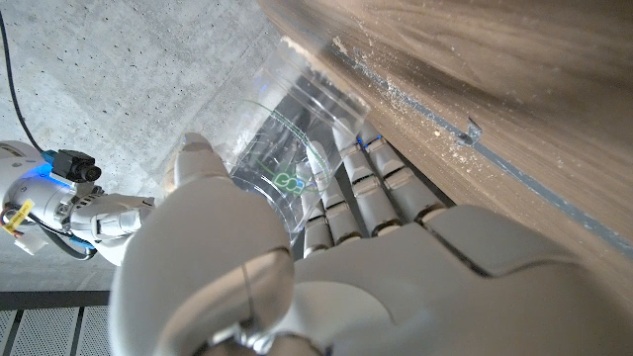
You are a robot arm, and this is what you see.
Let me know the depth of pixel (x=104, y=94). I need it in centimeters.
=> Approx. 70.7 centimeters.
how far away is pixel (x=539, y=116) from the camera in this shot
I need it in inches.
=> Approx. 4.7 inches.
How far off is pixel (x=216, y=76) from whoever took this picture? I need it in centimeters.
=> Approx. 82.1 centimeters.
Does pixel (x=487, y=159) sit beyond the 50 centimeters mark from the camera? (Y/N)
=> N.
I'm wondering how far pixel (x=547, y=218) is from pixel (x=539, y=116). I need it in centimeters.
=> Approx. 11.9 centimeters.
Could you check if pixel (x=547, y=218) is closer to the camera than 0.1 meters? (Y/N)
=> N.
